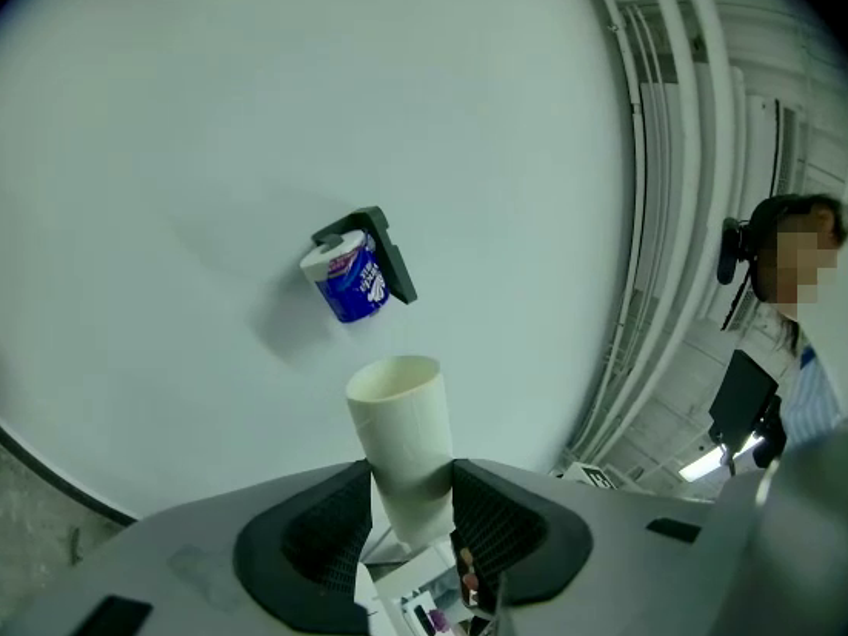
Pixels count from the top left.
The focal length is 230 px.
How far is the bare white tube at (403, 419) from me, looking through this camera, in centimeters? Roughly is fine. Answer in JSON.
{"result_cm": 8}
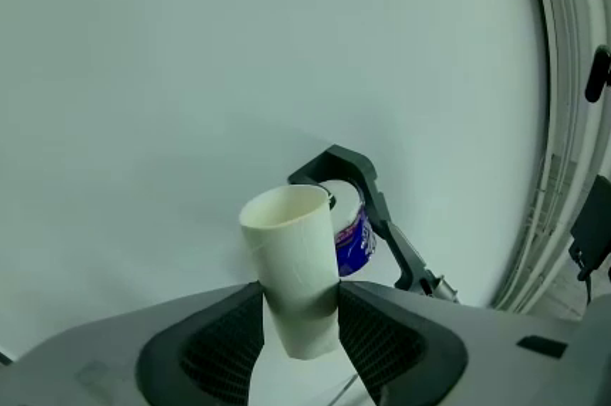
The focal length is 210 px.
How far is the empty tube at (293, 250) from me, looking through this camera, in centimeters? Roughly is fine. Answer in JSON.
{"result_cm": 10}
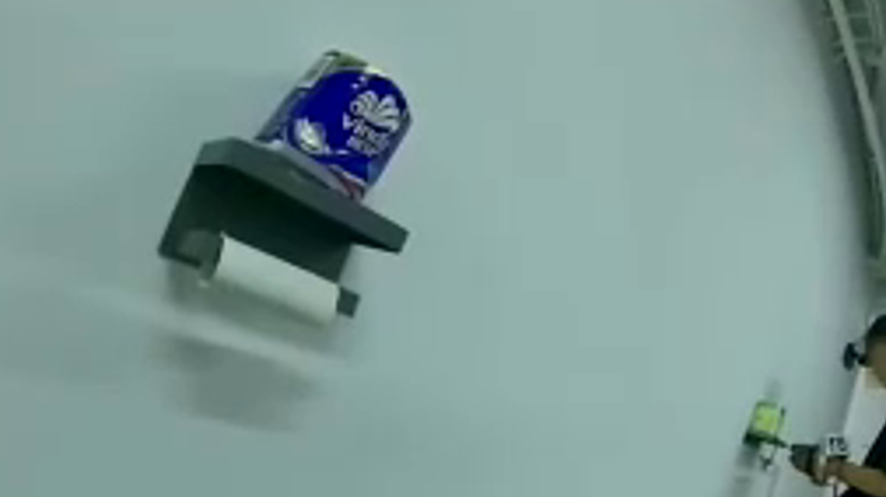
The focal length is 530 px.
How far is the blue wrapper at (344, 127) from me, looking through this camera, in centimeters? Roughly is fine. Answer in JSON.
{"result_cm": 39}
